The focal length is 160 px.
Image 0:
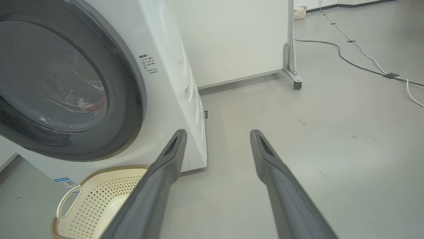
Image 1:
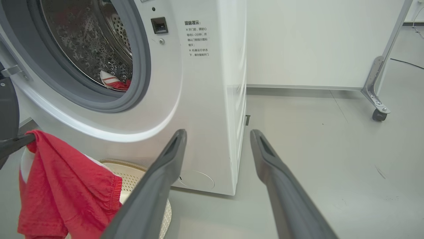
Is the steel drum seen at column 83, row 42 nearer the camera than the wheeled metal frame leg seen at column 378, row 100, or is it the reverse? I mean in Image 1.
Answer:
the steel drum
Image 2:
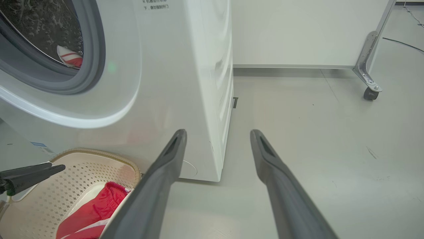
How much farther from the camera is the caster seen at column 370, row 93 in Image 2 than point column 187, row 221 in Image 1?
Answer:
188 millimetres
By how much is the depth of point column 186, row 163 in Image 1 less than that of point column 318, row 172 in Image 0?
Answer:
131 millimetres
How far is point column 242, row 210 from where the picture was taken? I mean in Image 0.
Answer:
about 471 millimetres
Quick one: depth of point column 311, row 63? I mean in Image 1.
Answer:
about 715 millimetres
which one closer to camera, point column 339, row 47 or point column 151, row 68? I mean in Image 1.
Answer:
point column 151, row 68
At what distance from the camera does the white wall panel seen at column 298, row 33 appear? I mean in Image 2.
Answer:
about 650 millimetres
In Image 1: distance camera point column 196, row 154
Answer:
about 358 millimetres
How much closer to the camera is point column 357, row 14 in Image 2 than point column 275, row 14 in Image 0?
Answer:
247 millimetres
